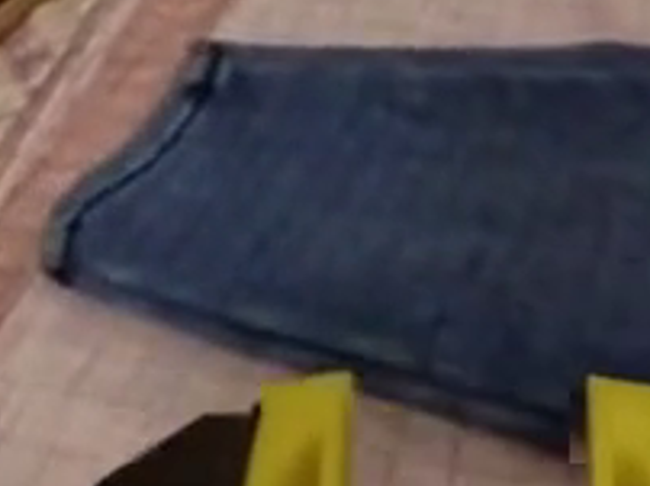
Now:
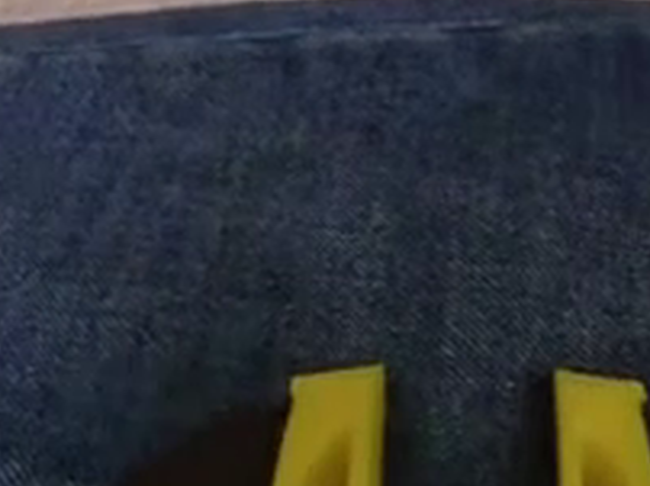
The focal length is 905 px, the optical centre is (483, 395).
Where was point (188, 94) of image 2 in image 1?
[426, 105]
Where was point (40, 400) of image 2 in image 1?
[326, 283]
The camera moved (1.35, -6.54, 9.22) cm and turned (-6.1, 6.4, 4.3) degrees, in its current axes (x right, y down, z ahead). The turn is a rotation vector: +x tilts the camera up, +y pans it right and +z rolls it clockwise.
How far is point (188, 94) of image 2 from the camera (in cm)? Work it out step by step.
Match in image 1: (426, 105)
Lens distortion: too large to triangulate
Depth ≈ 24.9 cm
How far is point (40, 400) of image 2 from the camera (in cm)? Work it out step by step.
Match in image 1: (326, 283)
Lens distortion: too large to triangulate
Depth ≈ 19.7 cm
